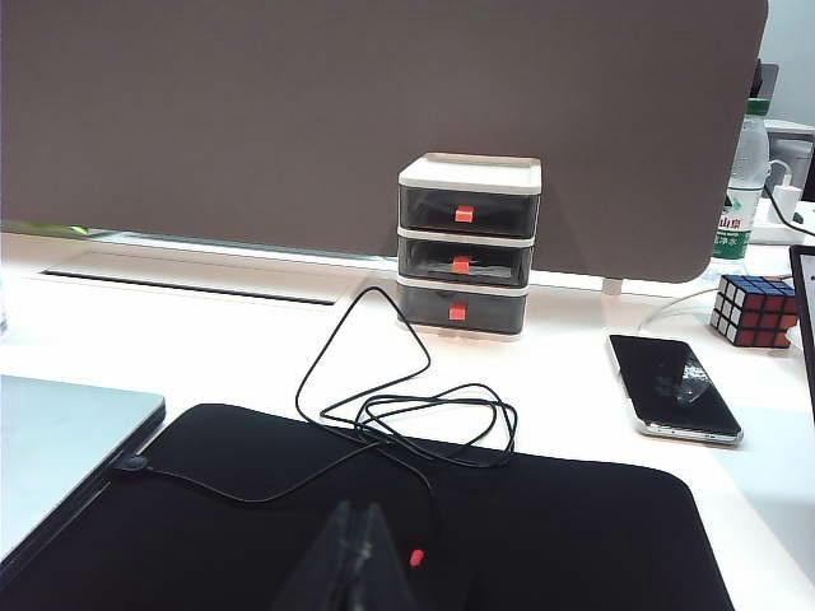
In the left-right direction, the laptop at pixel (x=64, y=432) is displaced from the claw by 0.223 meters left.
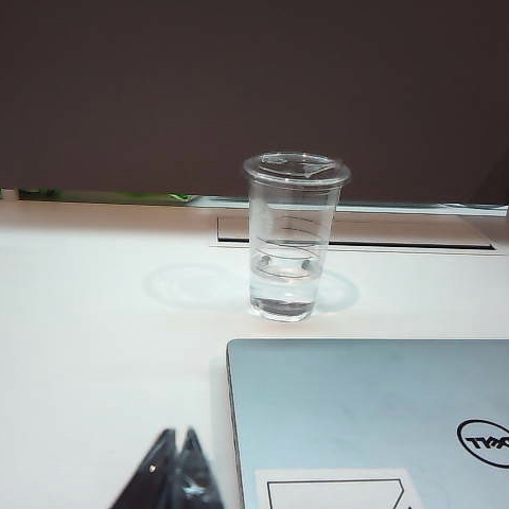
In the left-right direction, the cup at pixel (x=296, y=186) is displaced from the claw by 0.063 meters right.
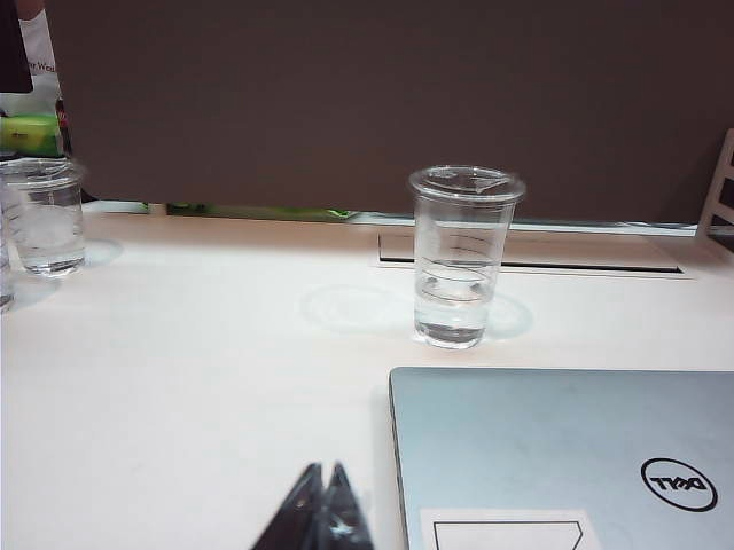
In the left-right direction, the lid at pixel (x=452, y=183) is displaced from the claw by 0.067 meters right.
